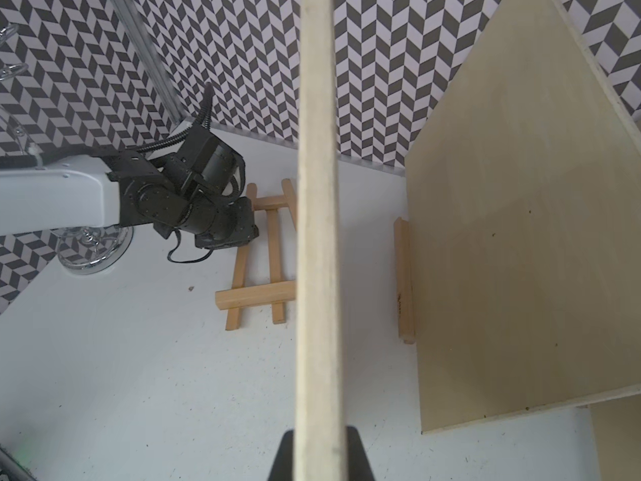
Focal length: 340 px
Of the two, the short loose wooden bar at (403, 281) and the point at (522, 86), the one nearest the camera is the point at (522, 86).
